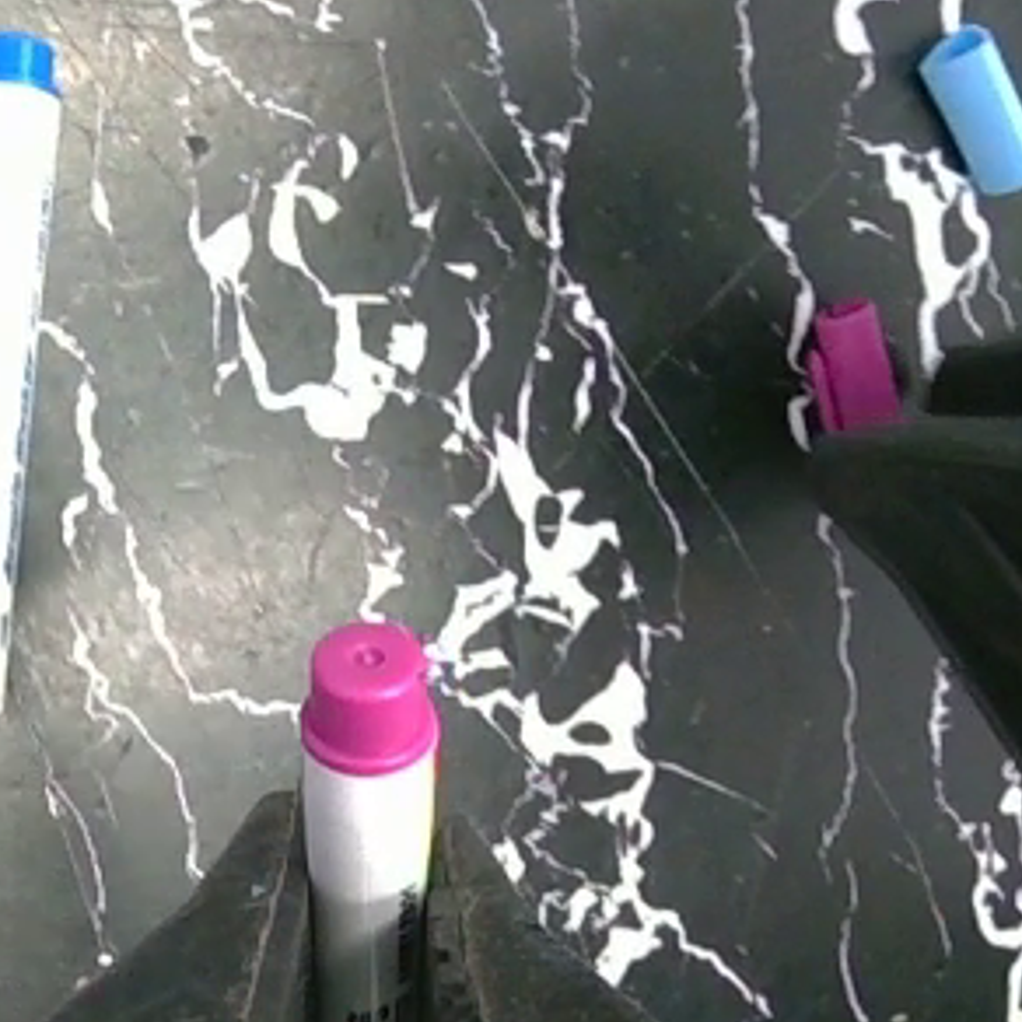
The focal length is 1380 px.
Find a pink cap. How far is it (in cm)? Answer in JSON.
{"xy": [369, 719], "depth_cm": 10.4}
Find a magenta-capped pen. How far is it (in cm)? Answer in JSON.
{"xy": [852, 369], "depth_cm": 25.5}
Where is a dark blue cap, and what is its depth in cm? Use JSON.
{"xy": [5, 54], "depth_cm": 17.6}
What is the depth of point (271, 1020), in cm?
8.5
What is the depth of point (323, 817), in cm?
10.9
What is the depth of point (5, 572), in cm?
19.3
